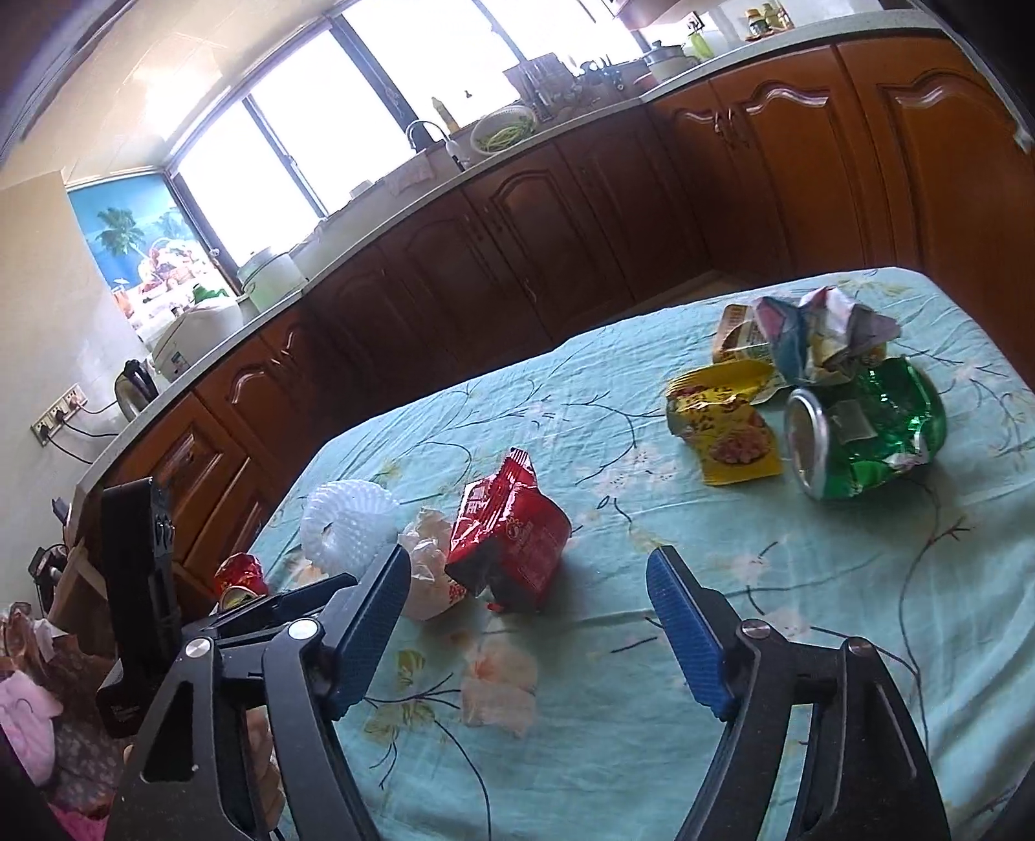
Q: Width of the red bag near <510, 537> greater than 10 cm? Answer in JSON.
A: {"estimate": false}
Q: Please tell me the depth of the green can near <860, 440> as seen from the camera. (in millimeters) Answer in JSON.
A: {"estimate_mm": 134}
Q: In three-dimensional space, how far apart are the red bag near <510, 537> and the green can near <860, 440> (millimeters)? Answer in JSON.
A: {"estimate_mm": 169}
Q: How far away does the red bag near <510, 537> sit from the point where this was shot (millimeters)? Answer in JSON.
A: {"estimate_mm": 171}
